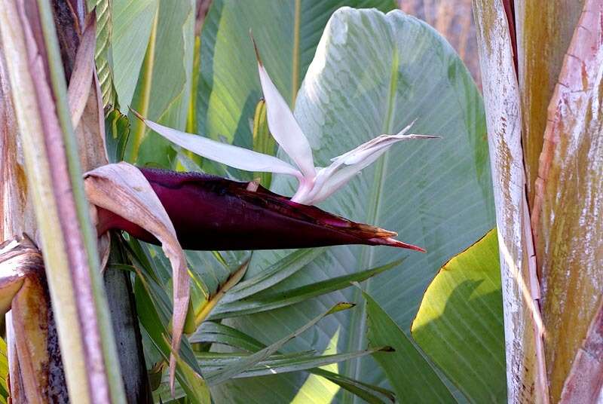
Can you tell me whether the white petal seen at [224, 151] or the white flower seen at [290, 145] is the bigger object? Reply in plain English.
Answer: bigger is the white flower
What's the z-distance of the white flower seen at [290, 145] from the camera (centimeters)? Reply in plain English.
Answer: The camera is 97.0 centimeters from the white flower seen at [290, 145].
